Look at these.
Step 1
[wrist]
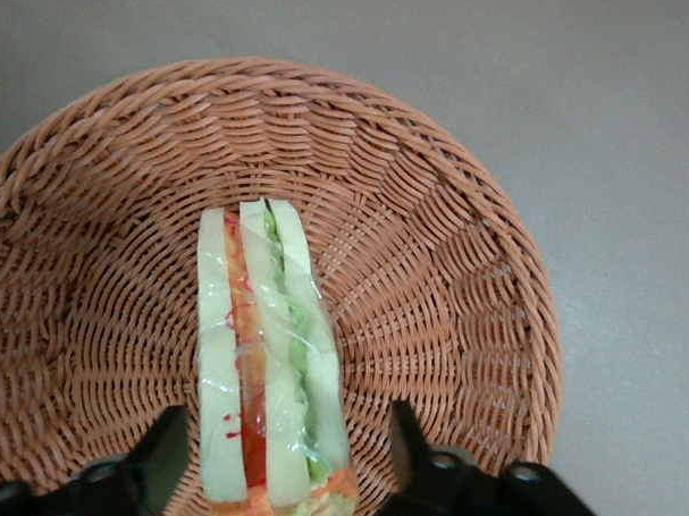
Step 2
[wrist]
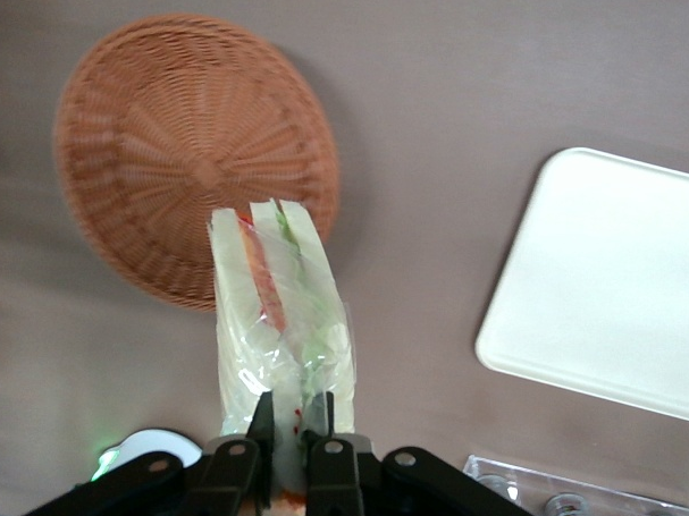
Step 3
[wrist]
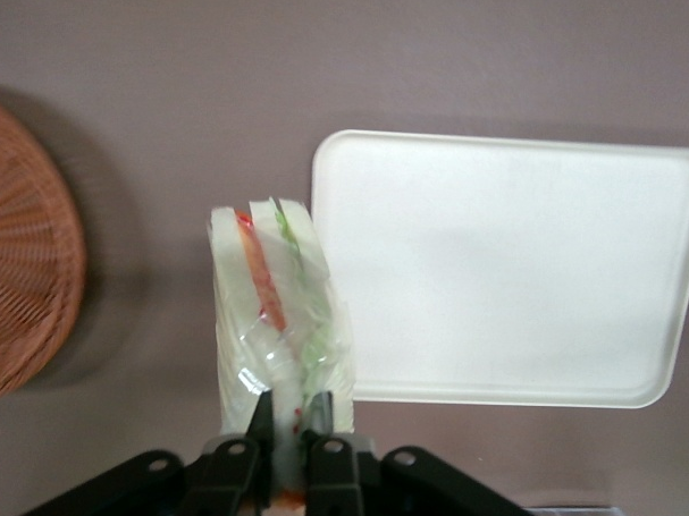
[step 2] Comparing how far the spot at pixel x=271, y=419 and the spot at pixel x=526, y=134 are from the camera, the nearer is the spot at pixel x=271, y=419.
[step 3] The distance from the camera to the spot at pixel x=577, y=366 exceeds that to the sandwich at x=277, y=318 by 305 mm.
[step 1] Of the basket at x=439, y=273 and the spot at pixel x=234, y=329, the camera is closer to the spot at pixel x=234, y=329.
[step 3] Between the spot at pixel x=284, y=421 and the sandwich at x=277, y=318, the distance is 35 mm.
